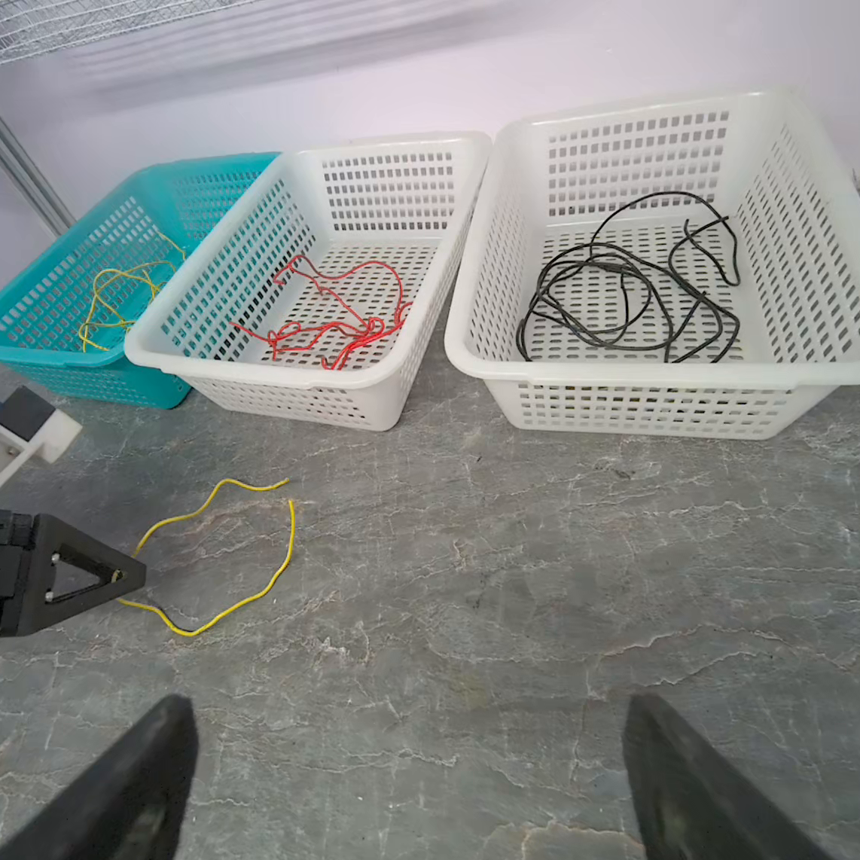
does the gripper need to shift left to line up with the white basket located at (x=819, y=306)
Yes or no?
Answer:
no
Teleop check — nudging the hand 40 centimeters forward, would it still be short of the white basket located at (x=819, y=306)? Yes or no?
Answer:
no
